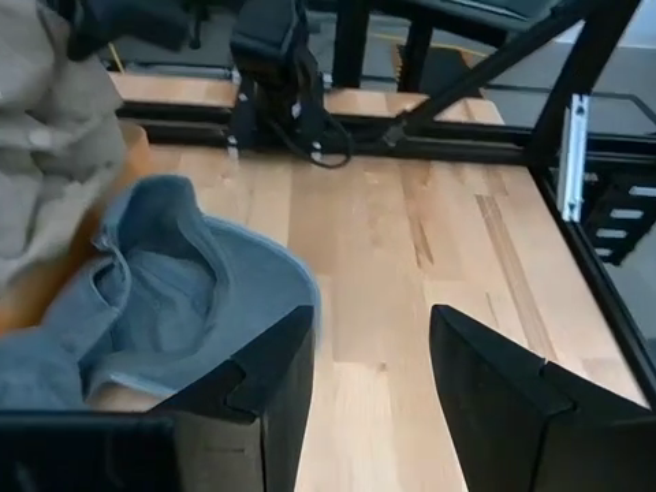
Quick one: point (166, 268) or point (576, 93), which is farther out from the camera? point (576, 93)
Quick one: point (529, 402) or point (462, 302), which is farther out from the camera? point (462, 302)
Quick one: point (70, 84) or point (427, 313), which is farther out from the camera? point (427, 313)
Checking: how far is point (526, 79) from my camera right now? approx. 241.1 cm
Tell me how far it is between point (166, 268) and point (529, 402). approx. 38.9 cm
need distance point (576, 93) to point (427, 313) approx. 34.8 cm
